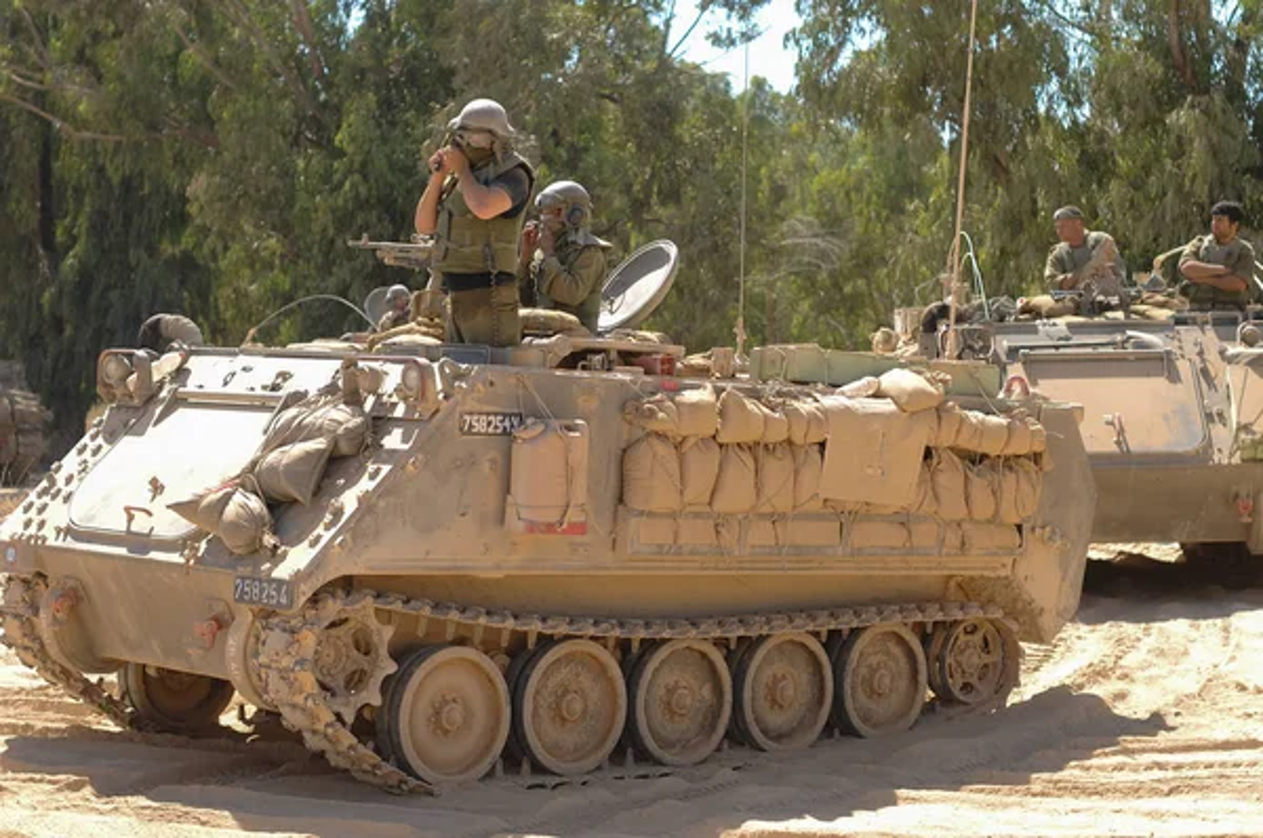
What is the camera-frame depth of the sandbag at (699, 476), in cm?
903.9
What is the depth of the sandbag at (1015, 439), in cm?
1046.9
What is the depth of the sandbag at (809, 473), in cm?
947.7
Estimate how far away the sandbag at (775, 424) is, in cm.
930.5
